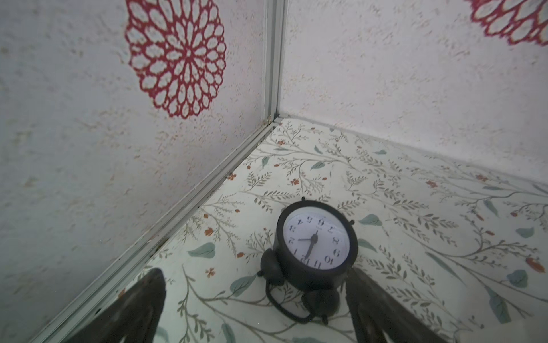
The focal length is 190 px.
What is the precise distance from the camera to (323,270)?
18.0cm

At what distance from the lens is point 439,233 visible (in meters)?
0.25

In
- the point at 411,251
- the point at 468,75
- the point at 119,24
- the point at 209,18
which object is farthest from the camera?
the point at 468,75

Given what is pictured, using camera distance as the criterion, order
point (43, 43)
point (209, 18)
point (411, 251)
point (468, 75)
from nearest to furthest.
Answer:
point (43, 43) < point (411, 251) < point (209, 18) < point (468, 75)

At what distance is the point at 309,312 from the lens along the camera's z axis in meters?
0.18

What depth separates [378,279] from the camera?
0.21 metres

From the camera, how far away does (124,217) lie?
0.27m

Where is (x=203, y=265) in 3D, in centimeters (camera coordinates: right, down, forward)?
(-6.3, 10.3, 22.1)

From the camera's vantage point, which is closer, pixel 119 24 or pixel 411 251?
pixel 119 24

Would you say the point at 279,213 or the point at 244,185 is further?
the point at 244,185

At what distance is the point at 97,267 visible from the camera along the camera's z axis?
0.25 meters

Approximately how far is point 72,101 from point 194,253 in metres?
0.19

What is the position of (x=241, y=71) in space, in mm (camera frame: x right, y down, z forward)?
(-34, -184, 381)

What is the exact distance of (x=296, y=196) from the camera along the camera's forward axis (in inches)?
11.56

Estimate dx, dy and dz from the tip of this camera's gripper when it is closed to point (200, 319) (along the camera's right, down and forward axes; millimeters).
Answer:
(-54, 84, 91)

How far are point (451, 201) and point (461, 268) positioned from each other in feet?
0.35

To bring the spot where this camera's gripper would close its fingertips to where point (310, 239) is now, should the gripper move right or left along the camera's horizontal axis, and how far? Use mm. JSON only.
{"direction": "right", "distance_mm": 57}

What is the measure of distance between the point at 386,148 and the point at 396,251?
0.22 m

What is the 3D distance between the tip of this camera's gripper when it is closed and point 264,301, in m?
0.12

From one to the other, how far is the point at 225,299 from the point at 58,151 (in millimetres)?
213

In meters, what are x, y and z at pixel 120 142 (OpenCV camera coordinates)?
(-0.166, -0.031, 0.231)

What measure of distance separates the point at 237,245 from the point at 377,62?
0.41 m

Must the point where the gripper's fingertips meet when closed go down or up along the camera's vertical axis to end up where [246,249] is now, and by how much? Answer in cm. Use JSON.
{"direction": "down", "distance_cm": 4.0}

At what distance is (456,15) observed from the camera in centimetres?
29.3

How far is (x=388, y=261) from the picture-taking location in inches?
8.77

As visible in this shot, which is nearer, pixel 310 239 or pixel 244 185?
pixel 310 239

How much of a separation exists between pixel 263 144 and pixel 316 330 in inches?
11.26
